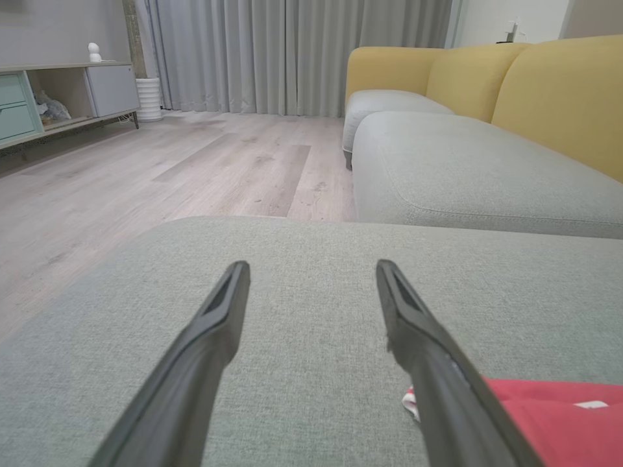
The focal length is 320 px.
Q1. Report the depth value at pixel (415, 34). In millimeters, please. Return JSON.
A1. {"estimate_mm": 3080}

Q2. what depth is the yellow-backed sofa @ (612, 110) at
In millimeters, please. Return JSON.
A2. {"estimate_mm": 779}

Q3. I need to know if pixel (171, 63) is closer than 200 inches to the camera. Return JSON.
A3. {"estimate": true}

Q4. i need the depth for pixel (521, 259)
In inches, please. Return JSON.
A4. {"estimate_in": 12.4}

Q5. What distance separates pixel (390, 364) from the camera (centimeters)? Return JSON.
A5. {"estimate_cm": 19.8}

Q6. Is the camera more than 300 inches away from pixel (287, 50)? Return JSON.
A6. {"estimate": false}

